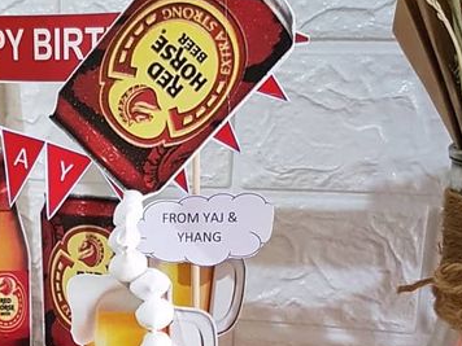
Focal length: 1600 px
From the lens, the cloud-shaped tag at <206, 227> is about 64.0 centimetres away.
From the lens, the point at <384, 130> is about 77.6 centimetres away.
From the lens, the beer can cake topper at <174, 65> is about 64.1 centimetres away.
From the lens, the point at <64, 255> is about 69.1 centimetres away.
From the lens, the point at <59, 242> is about 68.9 centimetres away.
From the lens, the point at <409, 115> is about 77.0 centimetres away.
